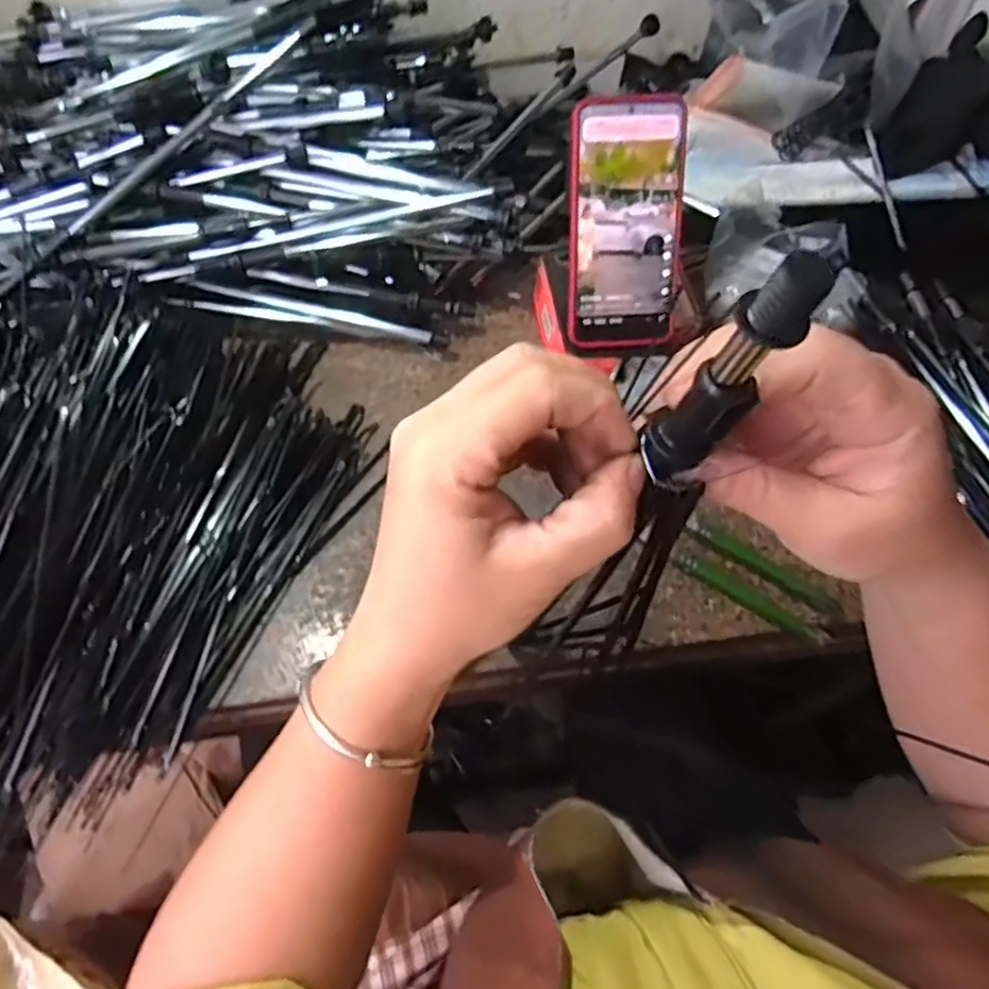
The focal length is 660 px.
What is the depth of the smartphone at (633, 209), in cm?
46.9
